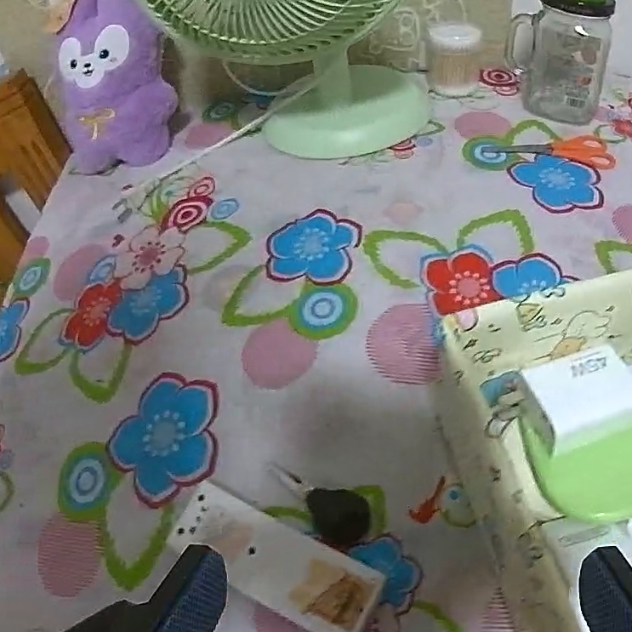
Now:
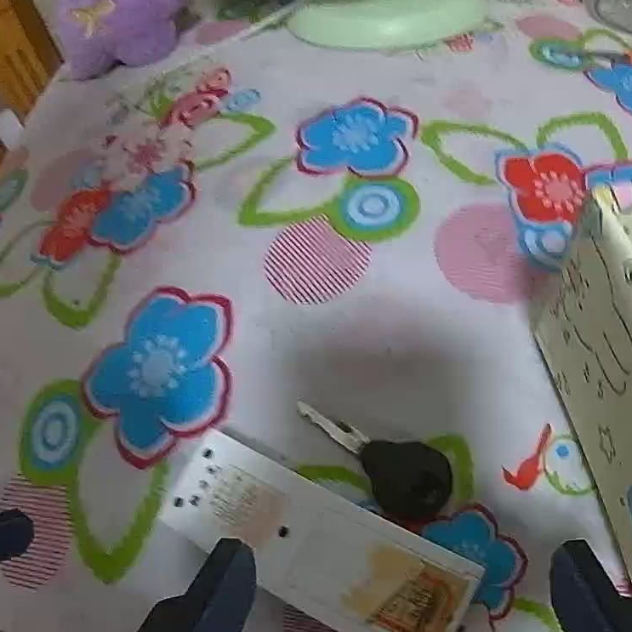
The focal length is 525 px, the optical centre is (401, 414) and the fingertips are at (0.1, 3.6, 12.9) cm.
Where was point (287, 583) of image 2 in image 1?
[252, 585]
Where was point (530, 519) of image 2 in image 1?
[427, 543]
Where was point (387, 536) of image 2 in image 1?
[319, 553]
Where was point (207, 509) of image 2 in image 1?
[200, 536]
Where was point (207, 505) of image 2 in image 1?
[200, 533]
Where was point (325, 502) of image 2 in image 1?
[278, 531]
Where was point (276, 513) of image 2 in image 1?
[246, 538]
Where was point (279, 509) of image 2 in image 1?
[249, 536]
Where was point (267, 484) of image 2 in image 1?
[241, 519]
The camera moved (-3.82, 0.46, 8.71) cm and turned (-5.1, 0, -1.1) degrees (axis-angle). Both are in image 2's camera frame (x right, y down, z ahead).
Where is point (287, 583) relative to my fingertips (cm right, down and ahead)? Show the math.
Match in image 1: (252, 585)
Lens distortion: too large to triangulate
Estimated depth: about 17.6 cm
Right of the camera: about -4.0 cm
Down from the camera: about 6.0 cm
From the fingertips = (right, down, depth) - fingertips = (-4.0, 6.0, 17.6) - (0.1, 3.6, 12.9) = (-4.1, 2.4, 4.7) cm
If I closed now, would that point be between the fingertips? no
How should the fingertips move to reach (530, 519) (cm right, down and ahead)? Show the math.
Match in image 1: (427, 543)
Lens distortion: small
Without the rotation = (427, 543) rotated by (5.1, 0, 1.1) degrees = (425, 495)
Parallax in x = 425 - 530 = -105 px
Pixels from centre = 425 - 401 = 24 px
Depth = (focal length * move right - pixels from centre * move ahead) / parallax = (525 * (-3.82) - 24 * 8.71) / (-105) = (-2005.5 - 209.04) / (-105) = -2214.54 / (-105) = 21.1 cm
Right of the camera: about 5.4 cm
Down from the camera: about 4.4 cm
From the fingertips = (right, down, depth) - fingertips = (5.4, 4.4, 21.1) - (0.1, 3.6, 12.9) = (5.3, 0.8, 8.2) cm
If I closed now, would that point be between the fingertips? no
